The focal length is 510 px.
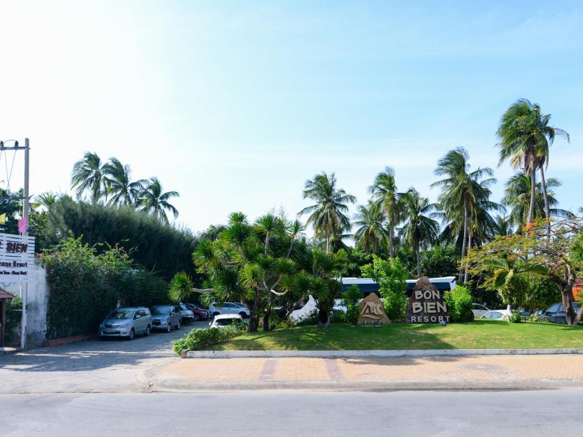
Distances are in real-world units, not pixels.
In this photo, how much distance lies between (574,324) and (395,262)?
752 cm

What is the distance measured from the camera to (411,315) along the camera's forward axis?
20938 millimetres

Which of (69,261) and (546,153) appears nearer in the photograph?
(69,261)

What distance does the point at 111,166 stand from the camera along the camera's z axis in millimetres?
50924

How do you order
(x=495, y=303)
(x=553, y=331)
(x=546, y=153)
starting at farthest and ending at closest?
(x=495, y=303) > (x=546, y=153) > (x=553, y=331)

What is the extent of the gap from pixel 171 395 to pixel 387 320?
1146cm

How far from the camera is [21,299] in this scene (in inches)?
835

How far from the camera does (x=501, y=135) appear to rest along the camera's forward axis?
3738 cm

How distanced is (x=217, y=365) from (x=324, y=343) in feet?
12.8

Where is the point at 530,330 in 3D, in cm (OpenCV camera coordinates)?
(856, 402, 1847)

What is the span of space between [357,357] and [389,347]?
130 cm

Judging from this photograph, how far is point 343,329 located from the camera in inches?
742

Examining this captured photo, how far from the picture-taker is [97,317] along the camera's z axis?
24858mm

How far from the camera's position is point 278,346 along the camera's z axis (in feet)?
55.1

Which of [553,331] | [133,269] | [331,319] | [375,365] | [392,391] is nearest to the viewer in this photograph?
[392,391]

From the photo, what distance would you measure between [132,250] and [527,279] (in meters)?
27.1

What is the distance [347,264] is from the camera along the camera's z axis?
19997 mm

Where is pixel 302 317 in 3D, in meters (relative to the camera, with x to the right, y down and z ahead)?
(0.51, 4.45, 23.09)

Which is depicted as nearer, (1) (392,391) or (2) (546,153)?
(1) (392,391)

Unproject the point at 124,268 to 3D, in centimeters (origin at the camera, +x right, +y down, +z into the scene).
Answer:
(-869, 259, 2637)

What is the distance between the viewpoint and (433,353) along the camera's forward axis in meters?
16.4

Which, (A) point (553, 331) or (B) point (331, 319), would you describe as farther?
(B) point (331, 319)

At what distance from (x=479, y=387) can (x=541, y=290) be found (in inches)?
485
